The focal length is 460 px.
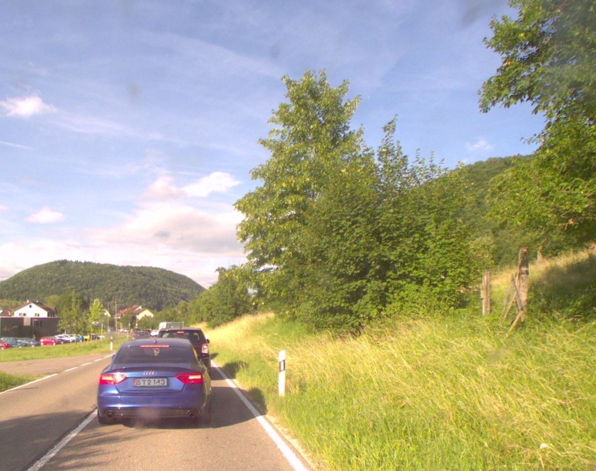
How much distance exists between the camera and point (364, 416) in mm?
6397

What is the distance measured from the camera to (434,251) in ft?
57.7

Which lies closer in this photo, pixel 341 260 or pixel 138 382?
pixel 138 382

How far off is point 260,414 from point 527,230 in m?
4.88

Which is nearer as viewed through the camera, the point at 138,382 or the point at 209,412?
the point at 138,382

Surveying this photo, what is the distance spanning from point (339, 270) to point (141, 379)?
1190 cm

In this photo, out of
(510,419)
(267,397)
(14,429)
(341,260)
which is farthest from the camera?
(341,260)

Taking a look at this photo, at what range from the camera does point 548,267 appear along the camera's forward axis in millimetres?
18541

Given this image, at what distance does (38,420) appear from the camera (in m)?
6.43

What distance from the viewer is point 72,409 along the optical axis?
749 centimetres

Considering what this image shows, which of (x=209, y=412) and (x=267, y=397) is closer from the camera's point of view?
(x=209, y=412)

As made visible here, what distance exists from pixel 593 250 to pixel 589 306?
8.57 meters

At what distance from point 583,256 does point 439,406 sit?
55.2ft

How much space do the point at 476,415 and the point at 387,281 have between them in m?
12.8

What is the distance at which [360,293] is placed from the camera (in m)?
18.4

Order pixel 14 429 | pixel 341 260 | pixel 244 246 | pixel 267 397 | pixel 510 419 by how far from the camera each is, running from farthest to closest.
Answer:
pixel 244 246
pixel 341 260
pixel 267 397
pixel 14 429
pixel 510 419

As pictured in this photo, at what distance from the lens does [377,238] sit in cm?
1765

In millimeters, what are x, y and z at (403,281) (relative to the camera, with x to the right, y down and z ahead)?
(3981, 1896, 19792)

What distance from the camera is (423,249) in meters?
17.8

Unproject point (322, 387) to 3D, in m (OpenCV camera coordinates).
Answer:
(0.45, 2.87, 8.79)

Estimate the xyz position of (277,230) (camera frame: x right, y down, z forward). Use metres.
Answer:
(-1.22, -0.20, 23.38)

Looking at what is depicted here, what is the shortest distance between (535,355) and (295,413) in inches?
147

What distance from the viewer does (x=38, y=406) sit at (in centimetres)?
765
